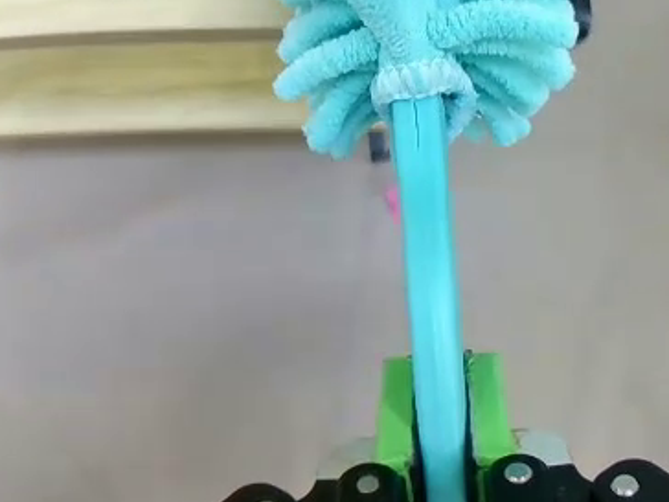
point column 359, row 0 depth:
11 centimetres
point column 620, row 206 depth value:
58 centimetres
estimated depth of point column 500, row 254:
56 centimetres
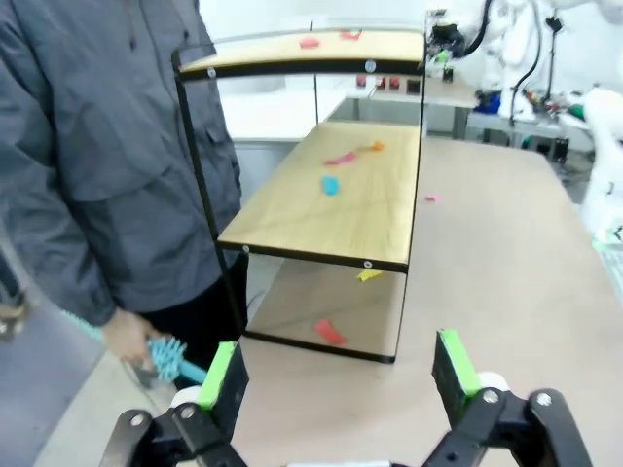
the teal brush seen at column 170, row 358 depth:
60 centimetres
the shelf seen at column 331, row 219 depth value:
38 centimetres
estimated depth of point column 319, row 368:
42 centimetres
